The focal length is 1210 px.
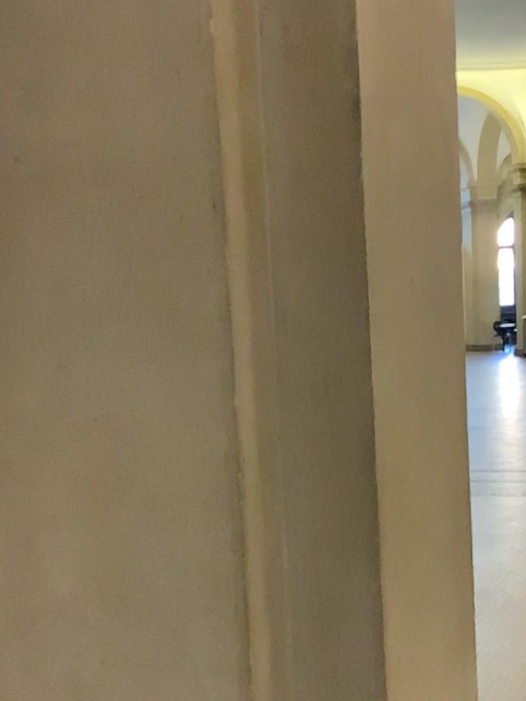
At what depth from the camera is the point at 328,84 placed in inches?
80.9

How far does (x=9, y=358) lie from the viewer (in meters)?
2.12

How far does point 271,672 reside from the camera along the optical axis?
6.82ft

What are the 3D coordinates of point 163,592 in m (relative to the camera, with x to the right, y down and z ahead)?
(-0.17, 0.41, 2.02)

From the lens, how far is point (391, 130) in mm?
2286

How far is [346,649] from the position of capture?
209 centimetres

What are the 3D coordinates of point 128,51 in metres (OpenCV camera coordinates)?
(-0.21, -0.48, 1.99)

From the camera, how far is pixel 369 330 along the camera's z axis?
2.08 metres

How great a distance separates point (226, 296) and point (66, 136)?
1.21 feet

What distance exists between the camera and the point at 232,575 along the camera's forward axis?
6.67 ft

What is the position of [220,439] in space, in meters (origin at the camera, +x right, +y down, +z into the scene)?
(-0.07, 0.15, 2.01)

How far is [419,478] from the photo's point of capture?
7.70 ft

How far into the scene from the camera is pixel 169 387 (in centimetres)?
200
